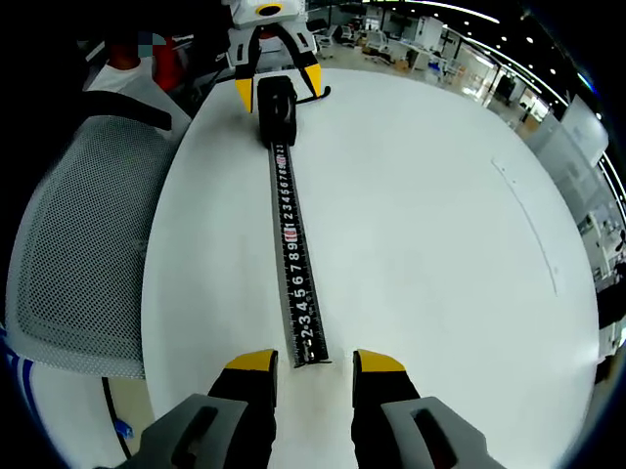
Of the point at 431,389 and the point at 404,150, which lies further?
the point at 404,150

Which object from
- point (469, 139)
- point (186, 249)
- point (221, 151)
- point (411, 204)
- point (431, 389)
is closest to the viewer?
point (431, 389)

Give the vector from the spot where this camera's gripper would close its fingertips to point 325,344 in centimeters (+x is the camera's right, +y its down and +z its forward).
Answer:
(0.3, 0.7, 1.2)

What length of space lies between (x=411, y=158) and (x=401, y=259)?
0.151 m

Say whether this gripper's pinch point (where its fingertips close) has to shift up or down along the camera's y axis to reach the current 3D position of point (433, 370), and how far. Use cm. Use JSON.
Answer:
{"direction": "down", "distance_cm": 4.5}

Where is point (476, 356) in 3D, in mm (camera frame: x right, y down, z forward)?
(160, 107, 137)

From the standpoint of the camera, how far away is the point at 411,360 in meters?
0.141

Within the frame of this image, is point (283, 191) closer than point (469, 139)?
Yes

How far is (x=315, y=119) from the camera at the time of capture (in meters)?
0.267

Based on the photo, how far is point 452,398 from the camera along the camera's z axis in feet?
0.399

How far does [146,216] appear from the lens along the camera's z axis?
207mm

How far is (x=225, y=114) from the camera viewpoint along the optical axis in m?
0.284

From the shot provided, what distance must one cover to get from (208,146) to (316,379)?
0.311m

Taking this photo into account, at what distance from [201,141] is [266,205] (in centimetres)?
18.2

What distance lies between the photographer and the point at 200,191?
0.679 feet

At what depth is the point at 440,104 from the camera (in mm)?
354

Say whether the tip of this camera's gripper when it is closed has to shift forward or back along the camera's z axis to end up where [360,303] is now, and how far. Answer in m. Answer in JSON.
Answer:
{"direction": "forward", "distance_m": 0.036}

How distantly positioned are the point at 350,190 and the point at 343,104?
209mm

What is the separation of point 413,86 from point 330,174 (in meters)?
0.471

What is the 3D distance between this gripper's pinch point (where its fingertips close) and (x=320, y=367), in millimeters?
32

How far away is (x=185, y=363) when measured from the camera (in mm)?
132

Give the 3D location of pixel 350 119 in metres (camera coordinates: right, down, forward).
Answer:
(0.054, -0.196, 0.270)

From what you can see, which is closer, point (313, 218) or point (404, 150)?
point (313, 218)

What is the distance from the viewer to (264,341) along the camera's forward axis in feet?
0.481

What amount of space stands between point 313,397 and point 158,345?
0.145 metres

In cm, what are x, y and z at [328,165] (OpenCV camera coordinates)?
(1.4, -9.4, 22.3)

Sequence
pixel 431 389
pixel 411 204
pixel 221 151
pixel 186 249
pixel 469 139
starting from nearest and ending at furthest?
1. pixel 431 389
2. pixel 186 249
3. pixel 411 204
4. pixel 221 151
5. pixel 469 139
